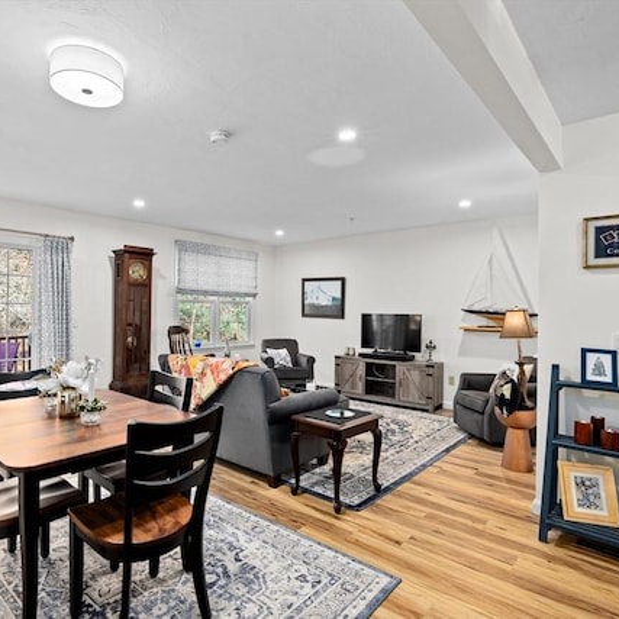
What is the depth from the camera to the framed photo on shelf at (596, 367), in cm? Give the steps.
Edge pixels: (598, 348), (598, 384)
True size across the view ~ 21.7 cm
Apparent size = 384 - 348 = 36 px
Focal length ~ 440 px
Distance from the camera = focal length * true size / apparent size = 440 * 21.7 / 36 = 265.2 cm
